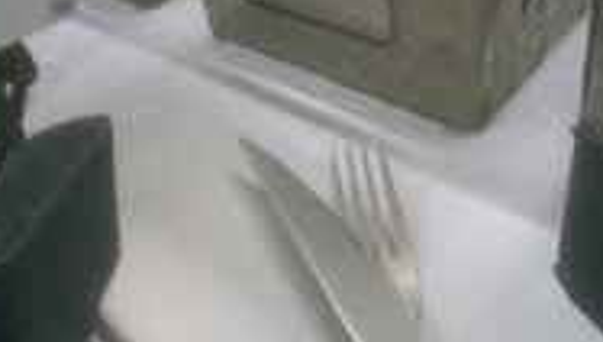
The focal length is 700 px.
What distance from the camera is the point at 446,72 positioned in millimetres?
257

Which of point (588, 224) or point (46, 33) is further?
point (46, 33)

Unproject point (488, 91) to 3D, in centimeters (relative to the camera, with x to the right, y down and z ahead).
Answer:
(7.0, -3.0, 26.4)

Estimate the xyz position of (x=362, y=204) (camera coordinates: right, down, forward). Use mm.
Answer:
(22, 12, 255)

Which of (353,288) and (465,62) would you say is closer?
(353,288)

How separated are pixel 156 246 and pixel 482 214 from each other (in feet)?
0.377

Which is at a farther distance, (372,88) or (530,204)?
(372,88)

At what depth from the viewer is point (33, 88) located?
0.336m

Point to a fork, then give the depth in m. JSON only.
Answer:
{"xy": [382, 201], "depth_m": 0.255}

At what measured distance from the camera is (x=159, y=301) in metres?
0.236

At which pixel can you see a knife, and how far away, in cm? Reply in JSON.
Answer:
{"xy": [353, 291], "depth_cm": 21.6}

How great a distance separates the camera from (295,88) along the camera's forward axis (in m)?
0.309

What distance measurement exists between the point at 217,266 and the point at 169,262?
1.8cm

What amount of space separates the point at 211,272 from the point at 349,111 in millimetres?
94

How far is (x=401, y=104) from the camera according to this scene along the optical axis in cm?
28.6

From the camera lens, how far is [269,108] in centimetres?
30.3

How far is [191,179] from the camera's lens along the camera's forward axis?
0.277 m

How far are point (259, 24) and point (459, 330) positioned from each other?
16.5cm

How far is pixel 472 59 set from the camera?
0.249 m
